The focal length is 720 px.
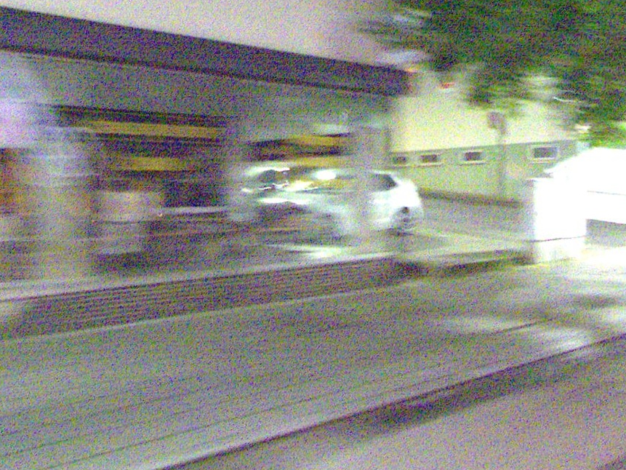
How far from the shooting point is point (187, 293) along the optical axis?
26.7 feet

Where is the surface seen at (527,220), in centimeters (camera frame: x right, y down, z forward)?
(376, -26, 1317)

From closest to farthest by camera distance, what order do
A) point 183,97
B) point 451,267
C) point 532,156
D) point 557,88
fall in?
point 183,97 < point 557,88 < point 451,267 < point 532,156

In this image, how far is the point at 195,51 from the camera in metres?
7.87

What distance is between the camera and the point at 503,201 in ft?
85.7

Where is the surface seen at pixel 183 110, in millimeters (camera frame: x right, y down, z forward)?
(-1484, -1372, 8099)

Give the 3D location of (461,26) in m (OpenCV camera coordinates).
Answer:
(1.72, -2.35, 8.47)

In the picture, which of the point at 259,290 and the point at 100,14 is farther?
the point at 259,290

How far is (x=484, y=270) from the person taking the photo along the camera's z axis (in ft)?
39.8

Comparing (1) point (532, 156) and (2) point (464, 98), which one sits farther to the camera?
(1) point (532, 156)

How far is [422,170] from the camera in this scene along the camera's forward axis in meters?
30.7

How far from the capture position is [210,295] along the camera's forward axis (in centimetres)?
841

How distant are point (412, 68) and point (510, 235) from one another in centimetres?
688

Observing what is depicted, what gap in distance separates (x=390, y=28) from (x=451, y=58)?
2.21 meters

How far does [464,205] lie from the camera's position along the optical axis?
2271cm

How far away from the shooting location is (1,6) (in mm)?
6322

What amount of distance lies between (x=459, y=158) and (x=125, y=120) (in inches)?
921

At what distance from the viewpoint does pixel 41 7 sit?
22.4 feet

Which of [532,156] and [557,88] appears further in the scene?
[532,156]

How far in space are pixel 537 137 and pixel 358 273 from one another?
19.0 m

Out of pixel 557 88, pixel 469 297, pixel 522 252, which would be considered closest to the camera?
pixel 557 88

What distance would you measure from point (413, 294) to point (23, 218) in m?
9.70

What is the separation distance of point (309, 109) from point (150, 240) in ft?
8.81
